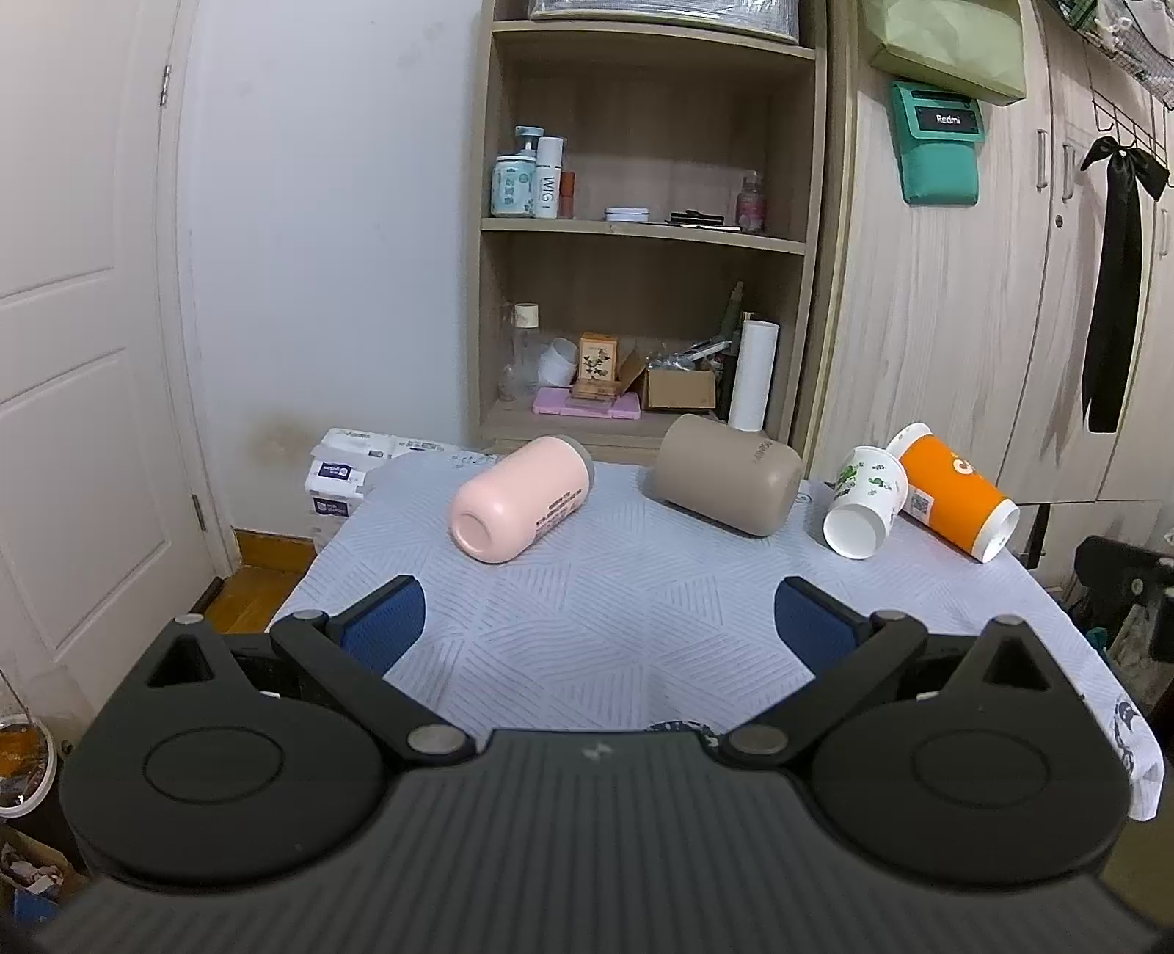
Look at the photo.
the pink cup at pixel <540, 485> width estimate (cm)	5.7
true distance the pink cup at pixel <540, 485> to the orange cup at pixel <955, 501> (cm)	35.4
